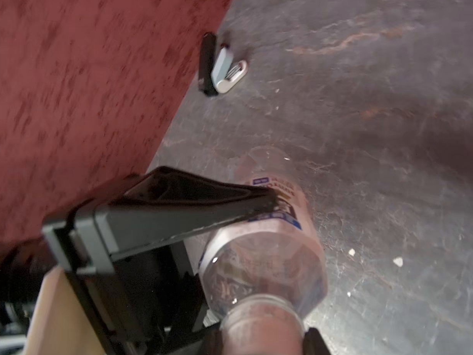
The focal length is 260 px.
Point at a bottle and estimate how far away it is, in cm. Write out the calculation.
Location: (262, 264)
Endpoints: (204, 291), (325, 271)
Size in pixels = √((325 - 204)² + (291 - 271)²) = 123 px
Physical size ≈ 5.8 cm
Depth = focal length × physical size / size in pixels = 260 × 5.8 / 123 = 12.3 cm
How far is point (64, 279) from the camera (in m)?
0.12
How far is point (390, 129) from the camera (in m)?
0.30
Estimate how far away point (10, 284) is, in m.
0.14
